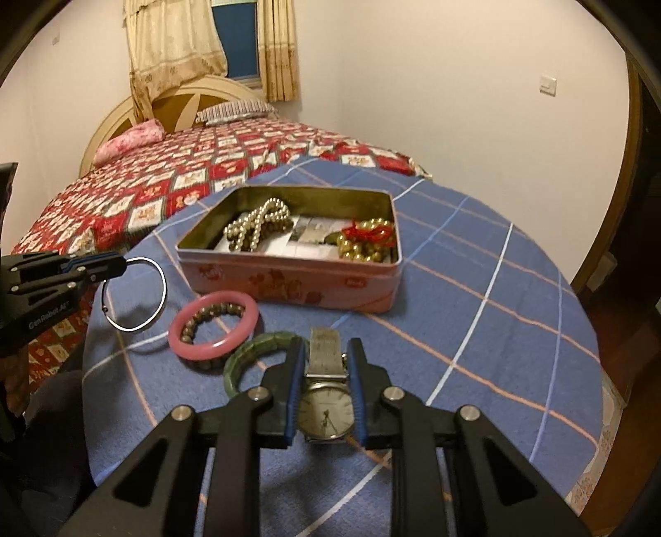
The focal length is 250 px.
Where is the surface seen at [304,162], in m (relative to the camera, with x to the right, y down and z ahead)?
(-0.035, -0.227, 0.443)

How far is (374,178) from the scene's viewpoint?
1.368 ft

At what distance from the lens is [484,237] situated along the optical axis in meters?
0.29

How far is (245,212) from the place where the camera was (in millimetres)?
334

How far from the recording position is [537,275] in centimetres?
22.9

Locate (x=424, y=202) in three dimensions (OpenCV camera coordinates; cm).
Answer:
(16.2, -12.7, 36.7)

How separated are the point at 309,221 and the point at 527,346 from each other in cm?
28.4

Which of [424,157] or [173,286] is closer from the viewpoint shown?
[173,286]

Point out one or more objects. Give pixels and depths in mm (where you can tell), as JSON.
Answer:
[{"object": "open pink rectangular tin", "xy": [298, 289], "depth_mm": 204}, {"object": "silver mesh-strap wristwatch", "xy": [326, 403]}]

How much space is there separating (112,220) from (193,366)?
457 millimetres

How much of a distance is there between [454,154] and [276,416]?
1.63m

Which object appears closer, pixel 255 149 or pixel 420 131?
pixel 255 149

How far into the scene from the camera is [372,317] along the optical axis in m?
0.20

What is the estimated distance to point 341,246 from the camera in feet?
0.83

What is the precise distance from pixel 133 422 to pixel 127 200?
0.54m

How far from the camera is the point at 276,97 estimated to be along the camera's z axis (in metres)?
1.80

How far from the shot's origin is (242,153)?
590mm

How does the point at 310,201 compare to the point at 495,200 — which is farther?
the point at 495,200
